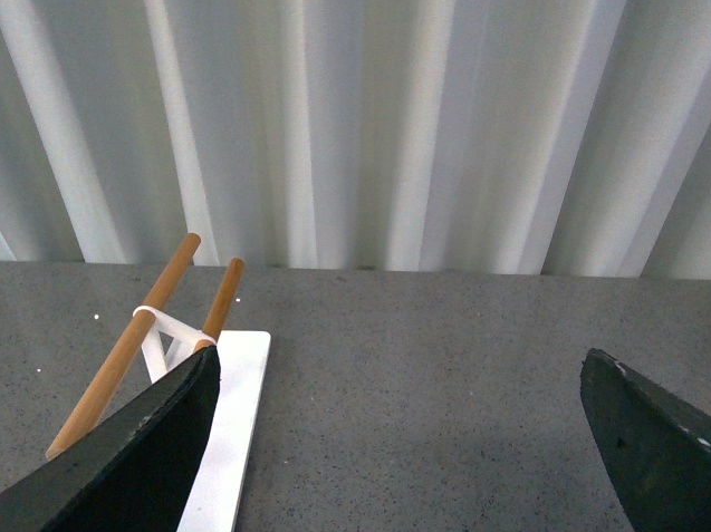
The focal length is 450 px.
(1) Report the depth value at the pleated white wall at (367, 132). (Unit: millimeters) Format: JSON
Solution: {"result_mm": 579}
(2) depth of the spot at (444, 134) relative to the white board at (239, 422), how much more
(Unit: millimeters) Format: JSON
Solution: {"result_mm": 147}
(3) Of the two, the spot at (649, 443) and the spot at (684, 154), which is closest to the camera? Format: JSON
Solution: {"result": "spot at (649, 443)"}
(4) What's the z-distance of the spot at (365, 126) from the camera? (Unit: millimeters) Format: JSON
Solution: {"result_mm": 574}
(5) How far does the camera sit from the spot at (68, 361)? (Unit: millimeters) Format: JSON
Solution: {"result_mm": 477}
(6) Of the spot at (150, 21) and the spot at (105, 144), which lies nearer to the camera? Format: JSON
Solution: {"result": "spot at (150, 21)"}
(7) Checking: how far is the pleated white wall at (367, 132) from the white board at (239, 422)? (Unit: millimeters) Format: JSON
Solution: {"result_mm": 381}
